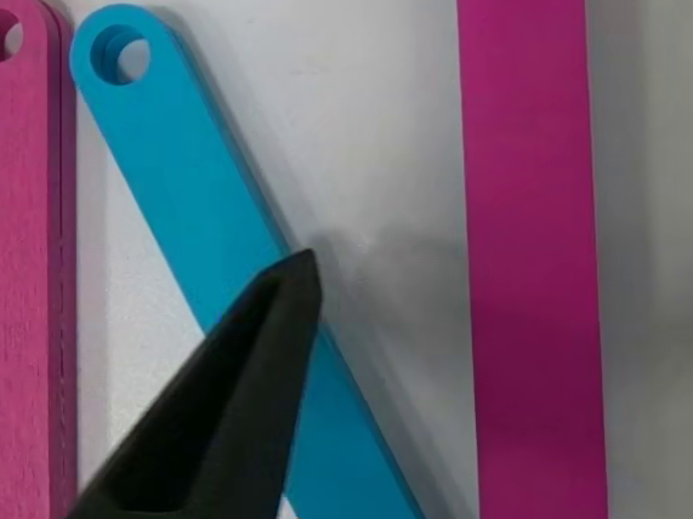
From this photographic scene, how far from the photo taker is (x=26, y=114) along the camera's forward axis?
145 millimetres

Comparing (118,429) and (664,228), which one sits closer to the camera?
(664,228)

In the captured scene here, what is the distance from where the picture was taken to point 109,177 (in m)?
0.149

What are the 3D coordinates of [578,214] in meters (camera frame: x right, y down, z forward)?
(0.035, -0.007, 0.116)

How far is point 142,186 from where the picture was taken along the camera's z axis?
0.456ft

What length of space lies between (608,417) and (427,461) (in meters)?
0.031

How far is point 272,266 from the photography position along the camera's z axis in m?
0.122

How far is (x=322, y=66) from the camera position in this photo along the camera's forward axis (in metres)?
0.140

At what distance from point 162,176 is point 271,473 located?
58mm

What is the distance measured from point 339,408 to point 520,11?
68 mm

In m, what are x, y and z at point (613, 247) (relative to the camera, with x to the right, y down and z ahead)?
(0.044, -0.002, 0.126)

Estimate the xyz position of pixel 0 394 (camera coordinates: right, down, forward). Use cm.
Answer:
(-5.6, 2.3, 14.3)

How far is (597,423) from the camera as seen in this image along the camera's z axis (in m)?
0.113

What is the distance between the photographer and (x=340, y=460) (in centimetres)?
12.7

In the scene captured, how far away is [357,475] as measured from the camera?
12.7 centimetres

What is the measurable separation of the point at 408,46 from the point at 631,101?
0.039 metres

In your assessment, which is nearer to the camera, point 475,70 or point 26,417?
point 475,70

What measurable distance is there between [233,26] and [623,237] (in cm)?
7.6

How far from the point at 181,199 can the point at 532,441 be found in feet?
0.226

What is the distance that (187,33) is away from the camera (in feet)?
0.481

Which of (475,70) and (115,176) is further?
(115,176)
